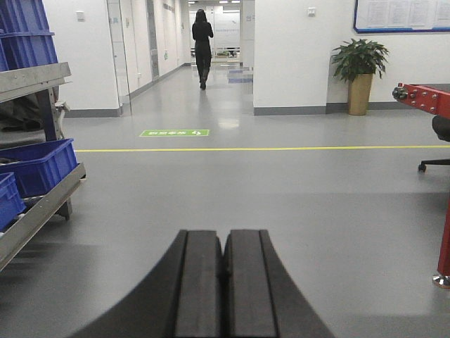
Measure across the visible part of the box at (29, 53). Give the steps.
True size ≈ 13.4 cm
Endpoints: (26, 32), (31, 66)
Apparent size = √((31 − 26)² + (66 − 32)²) = 34 px
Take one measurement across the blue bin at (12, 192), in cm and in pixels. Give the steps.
True size ≈ 17.5 cm
Endpoints: (12, 173), (12, 219)
Apparent size = 219 − 173 = 46 px
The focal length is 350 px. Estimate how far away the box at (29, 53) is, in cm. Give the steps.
Depth = focal length × true size / apparent size = 350 × 13.4 / 34 = 137.9 cm
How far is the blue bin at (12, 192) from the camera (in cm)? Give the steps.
Depth = focal length × true size / apparent size = 350 × 17.5 / 46 = 133.2 cm
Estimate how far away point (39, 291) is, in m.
1.47
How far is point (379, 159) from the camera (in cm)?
285.0
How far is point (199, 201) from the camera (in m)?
2.22
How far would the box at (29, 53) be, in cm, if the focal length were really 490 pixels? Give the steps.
Depth = focal length × true size / apparent size = 490 × 13.4 / 34 = 193.1 cm
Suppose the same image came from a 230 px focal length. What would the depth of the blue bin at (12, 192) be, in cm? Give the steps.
Depth = focal length × true size / apparent size = 230 × 17.5 / 46 = 87.5 cm
